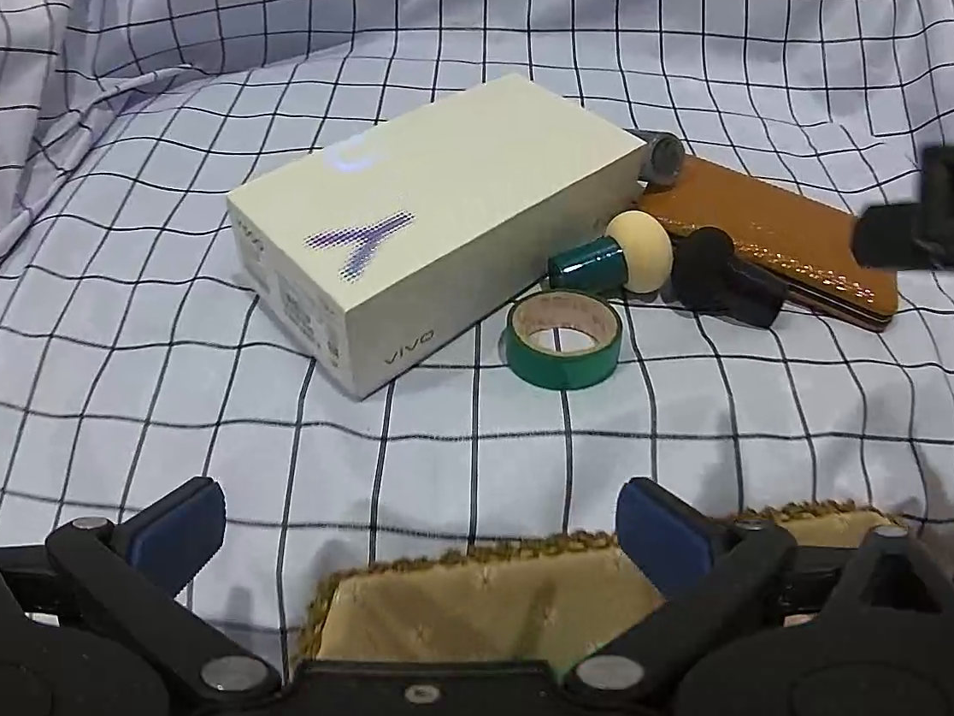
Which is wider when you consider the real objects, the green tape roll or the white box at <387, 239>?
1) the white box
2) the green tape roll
1
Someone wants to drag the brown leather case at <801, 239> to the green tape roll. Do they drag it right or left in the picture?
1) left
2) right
1
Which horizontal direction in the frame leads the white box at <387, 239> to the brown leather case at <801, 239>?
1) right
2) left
1
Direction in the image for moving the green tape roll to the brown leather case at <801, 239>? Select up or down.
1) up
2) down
1
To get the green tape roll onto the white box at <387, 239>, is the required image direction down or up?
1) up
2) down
1
